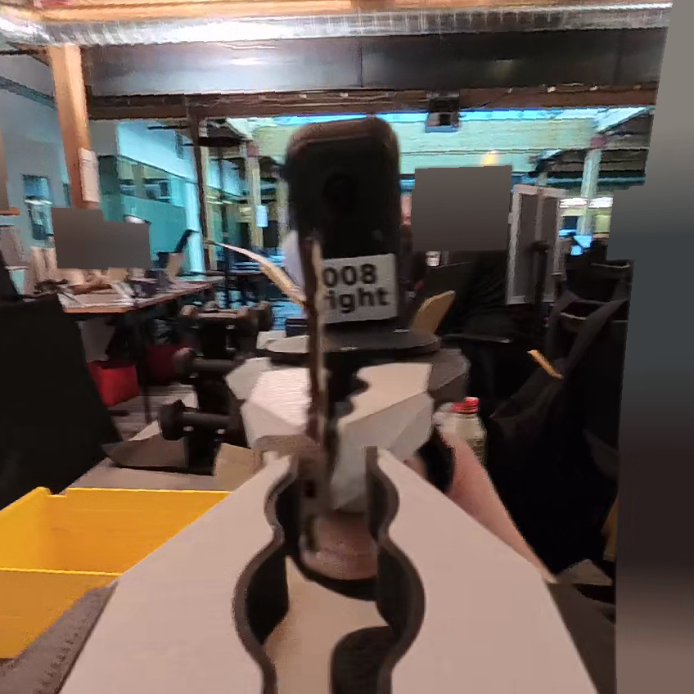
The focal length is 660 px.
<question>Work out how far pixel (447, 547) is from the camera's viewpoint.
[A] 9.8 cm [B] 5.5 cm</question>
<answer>A</answer>
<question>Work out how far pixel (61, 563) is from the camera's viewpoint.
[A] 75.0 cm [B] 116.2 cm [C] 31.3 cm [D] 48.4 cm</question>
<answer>A</answer>
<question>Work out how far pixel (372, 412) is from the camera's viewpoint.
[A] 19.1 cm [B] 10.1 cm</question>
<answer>A</answer>
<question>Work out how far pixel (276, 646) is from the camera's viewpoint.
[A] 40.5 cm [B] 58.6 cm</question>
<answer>B</answer>
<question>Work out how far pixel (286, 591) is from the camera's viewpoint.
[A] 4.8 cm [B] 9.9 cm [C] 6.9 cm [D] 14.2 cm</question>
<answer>B</answer>
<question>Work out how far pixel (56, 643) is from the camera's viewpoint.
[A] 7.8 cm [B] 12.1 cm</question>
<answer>A</answer>
